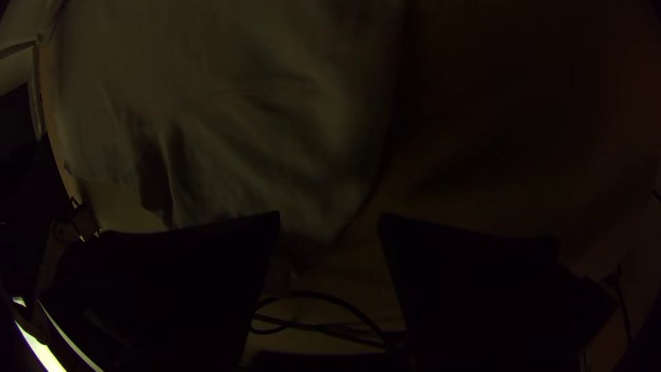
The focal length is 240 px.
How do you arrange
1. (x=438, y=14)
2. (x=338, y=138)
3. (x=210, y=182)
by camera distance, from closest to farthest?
(x=438, y=14) → (x=338, y=138) → (x=210, y=182)

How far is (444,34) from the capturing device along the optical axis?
8.4cm

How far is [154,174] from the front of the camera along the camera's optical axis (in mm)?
158

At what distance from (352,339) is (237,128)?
247 millimetres

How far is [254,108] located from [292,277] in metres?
0.13

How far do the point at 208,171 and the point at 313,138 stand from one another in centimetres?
7.9

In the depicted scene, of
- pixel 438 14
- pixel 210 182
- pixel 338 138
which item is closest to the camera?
pixel 438 14

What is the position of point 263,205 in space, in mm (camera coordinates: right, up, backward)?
(-42, -31, -144)

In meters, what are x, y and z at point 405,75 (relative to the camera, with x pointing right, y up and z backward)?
(0.033, 0.036, -0.096)

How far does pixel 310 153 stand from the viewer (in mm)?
121

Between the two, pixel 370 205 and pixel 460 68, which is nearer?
pixel 460 68

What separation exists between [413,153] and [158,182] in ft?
0.63

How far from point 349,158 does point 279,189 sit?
0.05m

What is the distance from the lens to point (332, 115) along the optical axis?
0.11 m

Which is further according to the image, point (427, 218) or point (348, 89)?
point (427, 218)

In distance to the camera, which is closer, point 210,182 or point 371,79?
point 371,79

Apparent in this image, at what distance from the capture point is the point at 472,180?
0.11 metres

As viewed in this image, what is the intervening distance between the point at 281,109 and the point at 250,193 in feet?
0.20

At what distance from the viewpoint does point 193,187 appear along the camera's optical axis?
151 mm

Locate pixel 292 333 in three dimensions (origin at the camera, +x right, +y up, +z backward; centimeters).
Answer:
(-4.5, -21.5, -22.7)

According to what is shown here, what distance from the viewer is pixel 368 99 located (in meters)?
0.10

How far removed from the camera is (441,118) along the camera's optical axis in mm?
99

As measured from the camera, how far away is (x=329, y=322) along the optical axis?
0.20 metres
